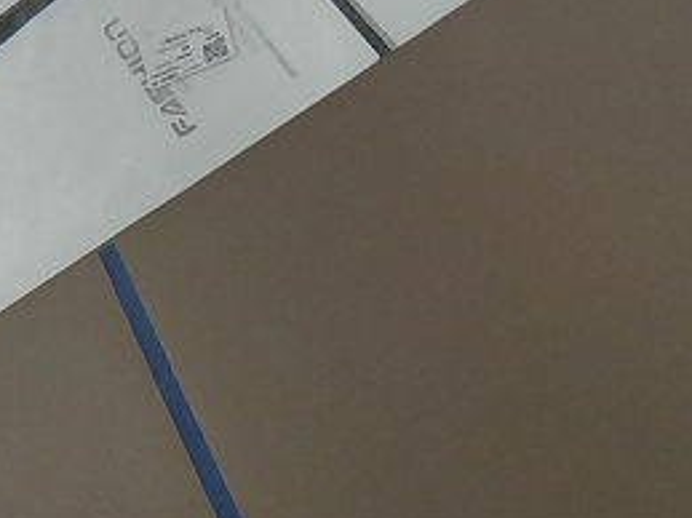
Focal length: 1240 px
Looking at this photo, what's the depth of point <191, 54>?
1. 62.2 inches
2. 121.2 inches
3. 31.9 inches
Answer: 3
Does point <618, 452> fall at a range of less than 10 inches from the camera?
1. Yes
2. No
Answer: 2
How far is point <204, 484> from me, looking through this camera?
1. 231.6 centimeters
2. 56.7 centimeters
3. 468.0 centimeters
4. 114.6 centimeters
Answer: 2
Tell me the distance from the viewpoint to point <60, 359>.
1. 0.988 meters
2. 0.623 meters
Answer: 2
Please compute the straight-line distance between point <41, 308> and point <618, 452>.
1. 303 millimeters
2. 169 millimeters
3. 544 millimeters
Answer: 1
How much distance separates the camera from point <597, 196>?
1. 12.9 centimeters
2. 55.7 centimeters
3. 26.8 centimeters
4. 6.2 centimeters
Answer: 2
